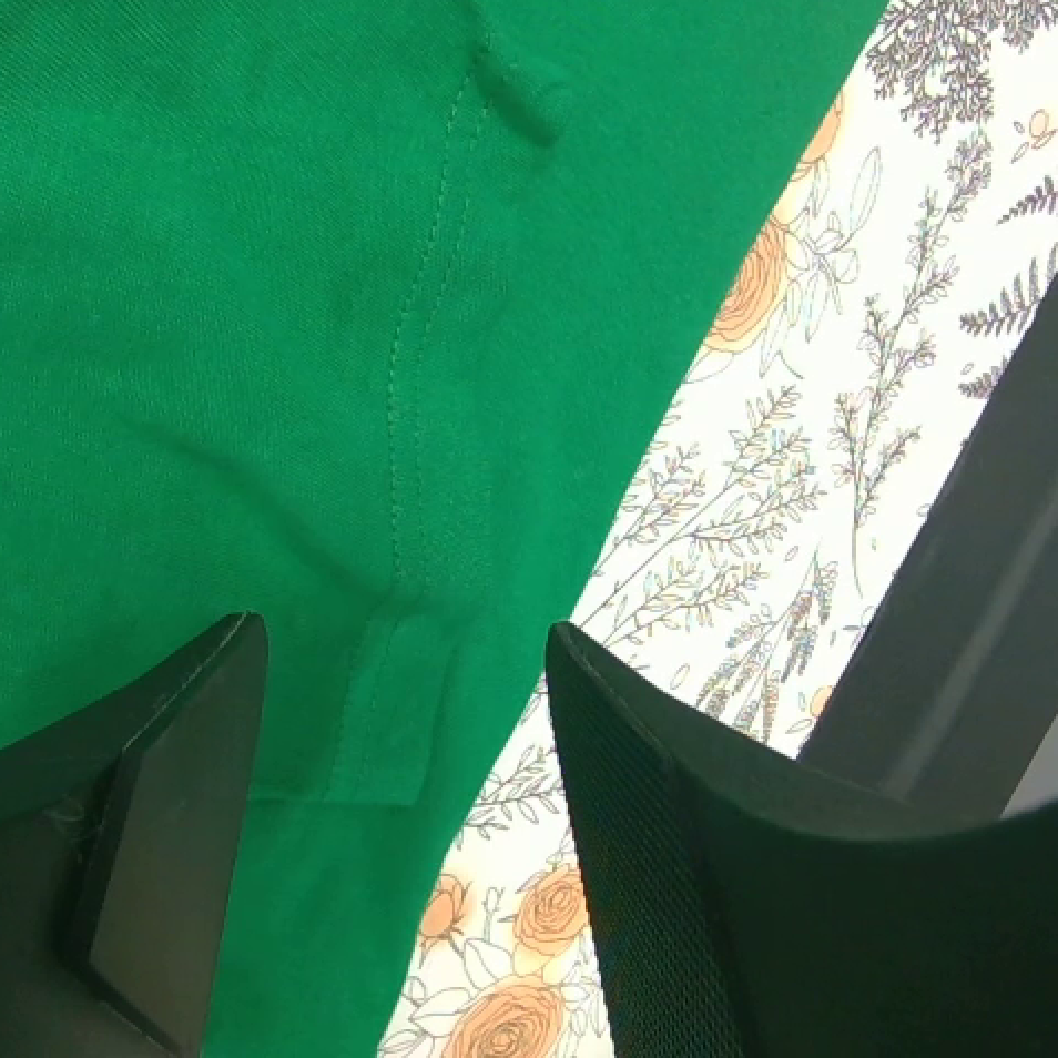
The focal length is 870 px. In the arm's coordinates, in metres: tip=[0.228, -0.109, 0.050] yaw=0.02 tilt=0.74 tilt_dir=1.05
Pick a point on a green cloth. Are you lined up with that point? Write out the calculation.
Green cloth: at (145, 316)
Where the gripper would land, going straight down: (338, 588)
Error right in the image: about -0.036 m
Error up in the image: about 0.054 m
Image right, in the arm's axes = (cos(yaw), sin(yaw)) = (cos(0.02), sin(0.02)) = (1.000, 0.020)
Image up, in the arm's axes = (-sin(yaw), cos(yaw)) = (-0.020, 1.000)
Move = error right * image right + error up * image up = -0.036 * (1.000, 0.020) + 0.054 * (-0.020, 1.000) = (-0.037, 0.053) m
Goal = tip + move = (0.228, -0.109) + (-0.037, 0.053) = (0.191, -0.056) m
Distance to move = sqrt((-0.037)^2 + 0.053^2) = 0.065 m
Lined up (within 0.02 m)? 0.065 >= 0.02, so no
